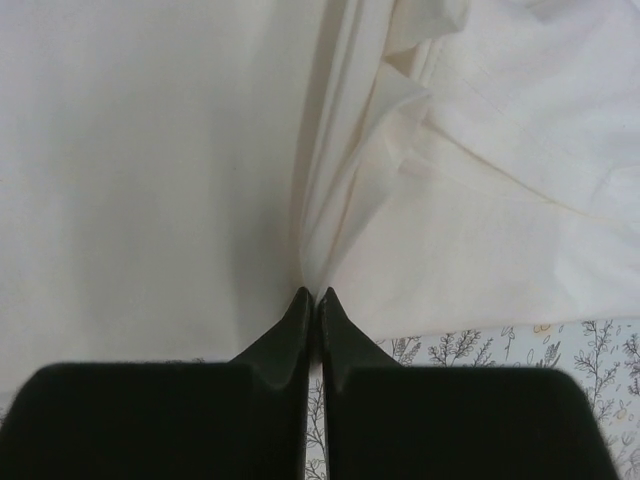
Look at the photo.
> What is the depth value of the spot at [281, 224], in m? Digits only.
0.168
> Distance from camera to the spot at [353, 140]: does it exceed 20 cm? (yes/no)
No.
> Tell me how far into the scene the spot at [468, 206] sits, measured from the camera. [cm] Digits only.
18.3
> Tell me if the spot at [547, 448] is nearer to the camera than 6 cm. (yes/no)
Yes.
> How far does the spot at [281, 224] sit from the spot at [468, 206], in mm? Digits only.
87
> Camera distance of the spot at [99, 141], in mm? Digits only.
140
